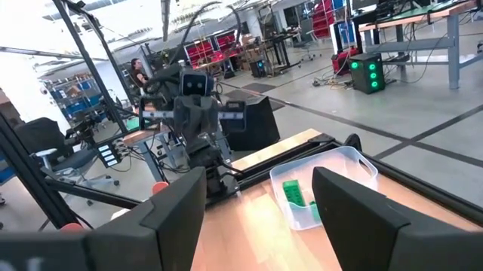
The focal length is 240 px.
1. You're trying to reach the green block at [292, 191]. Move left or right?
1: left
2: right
2
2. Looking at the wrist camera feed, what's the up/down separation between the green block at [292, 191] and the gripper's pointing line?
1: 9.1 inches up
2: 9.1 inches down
2
